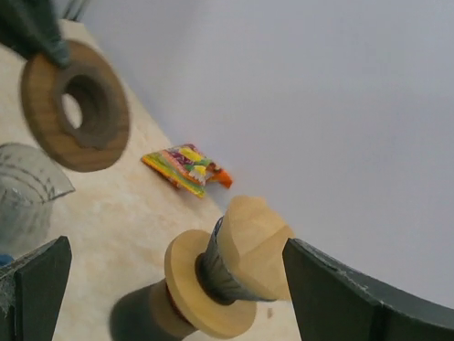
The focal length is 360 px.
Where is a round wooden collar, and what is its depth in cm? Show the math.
Position in the image: (88, 148)
Endpoints: (58, 66), (103, 168)
Apparent span = √((103 - 58)² + (168 - 66)²) = 111 px
Physical span ≈ 8.0 cm
Distance = focal length × physical span / apparent span = 360 × 8.0 / 111 = 25.9 cm
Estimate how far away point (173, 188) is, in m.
0.69
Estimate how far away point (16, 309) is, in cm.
10.0
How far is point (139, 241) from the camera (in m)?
0.55
